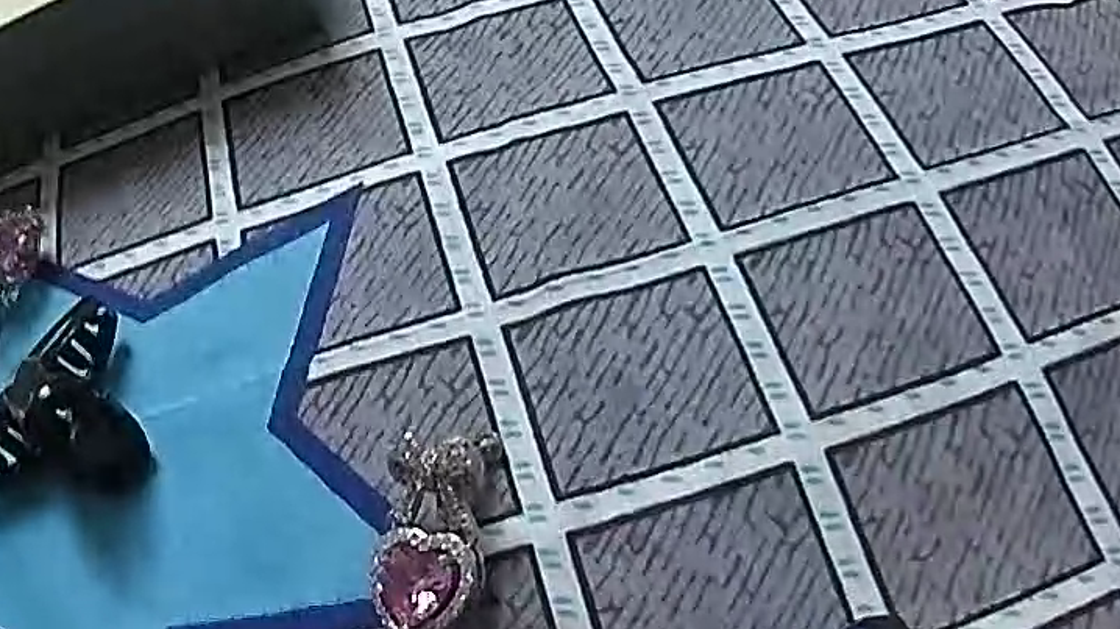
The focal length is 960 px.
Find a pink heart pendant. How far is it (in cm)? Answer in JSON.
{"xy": [425, 575], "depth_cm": 13.9}
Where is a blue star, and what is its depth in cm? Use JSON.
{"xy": [242, 540], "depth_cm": 15.7}
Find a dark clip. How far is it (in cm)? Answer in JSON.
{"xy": [60, 412], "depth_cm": 15.9}
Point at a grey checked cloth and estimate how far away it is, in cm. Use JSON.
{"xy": [988, 202], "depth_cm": 15.5}
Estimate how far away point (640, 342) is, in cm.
15.8
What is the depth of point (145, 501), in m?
0.165
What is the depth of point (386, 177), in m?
0.188
